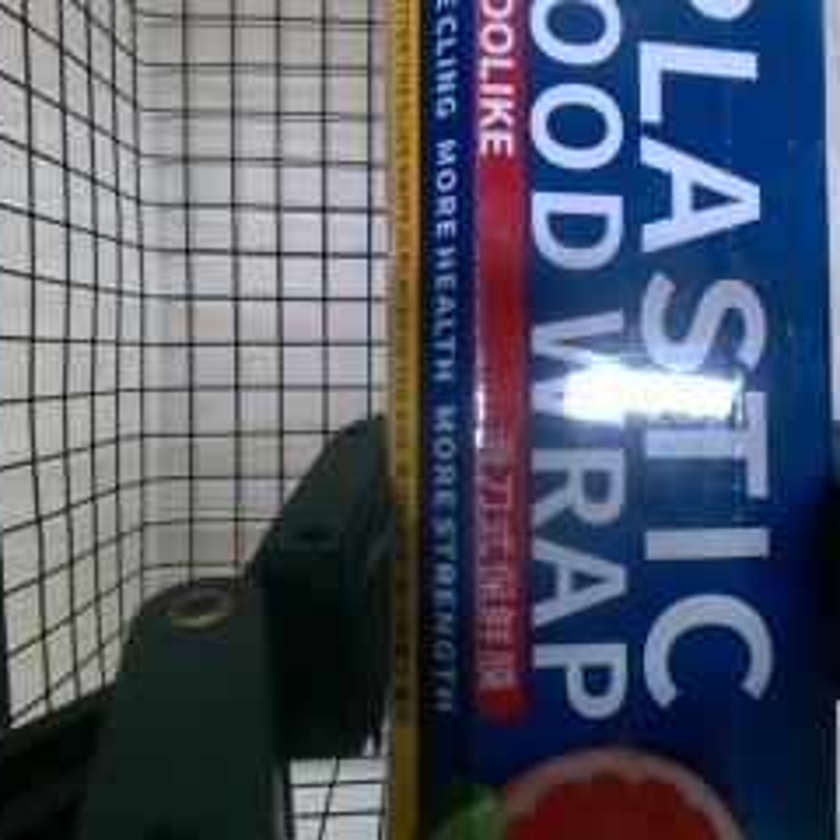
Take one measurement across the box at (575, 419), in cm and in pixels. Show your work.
Physical size ~ 4.8 cm
Endpoints: (390, 419), (827, 419)
Size in the image = 827 - 390 = 437 px
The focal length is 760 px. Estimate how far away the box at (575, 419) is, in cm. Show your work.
Depth = focal length * physical size / size in the image = 760 * 4.8 / 437 = 8.3 cm
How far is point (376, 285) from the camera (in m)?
0.223
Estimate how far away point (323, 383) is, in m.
0.224
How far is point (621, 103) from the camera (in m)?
0.083
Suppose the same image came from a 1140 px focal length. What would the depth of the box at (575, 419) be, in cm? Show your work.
Depth = focal length * physical size / size in the image = 1140 * 4.8 / 437 = 12.5 cm
